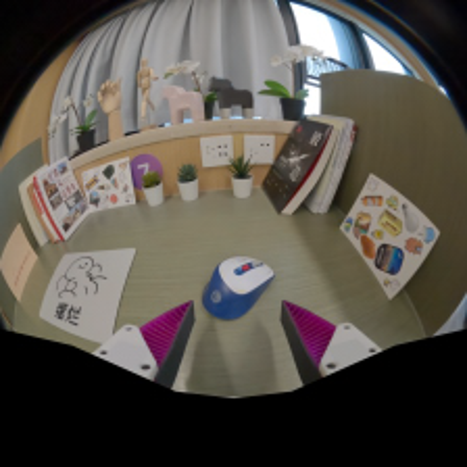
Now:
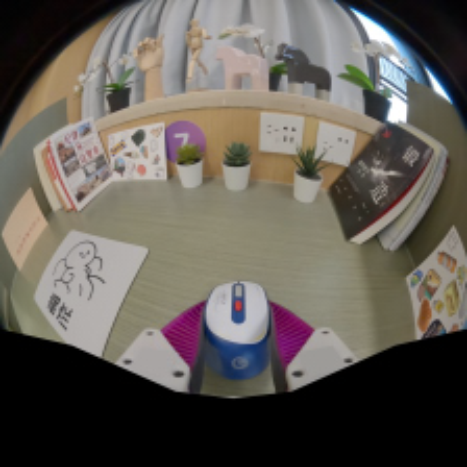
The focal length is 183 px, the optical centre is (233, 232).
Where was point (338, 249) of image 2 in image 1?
[273, 220]
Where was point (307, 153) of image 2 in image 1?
[238, 160]
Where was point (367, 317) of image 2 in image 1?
[307, 256]
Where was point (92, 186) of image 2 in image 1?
[74, 218]
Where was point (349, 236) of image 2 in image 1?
[279, 211]
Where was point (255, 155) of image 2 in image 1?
[200, 171]
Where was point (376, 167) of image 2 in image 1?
[292, 157]
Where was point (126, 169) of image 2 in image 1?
[100, 201]
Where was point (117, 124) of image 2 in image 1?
[89, 161]
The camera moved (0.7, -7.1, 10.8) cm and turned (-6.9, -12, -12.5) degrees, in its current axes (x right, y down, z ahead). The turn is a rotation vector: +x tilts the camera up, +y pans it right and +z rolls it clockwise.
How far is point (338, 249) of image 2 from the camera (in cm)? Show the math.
Same point in image 1: (273, 220)
Lens distortion: too large to triangulate
Depth by eye ≈ 26.0 cm
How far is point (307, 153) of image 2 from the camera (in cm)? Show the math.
Same point in image 1: (238, 160)
Lens distortion: too large to triangulate
Depth by eye ≈ 30.3 cm
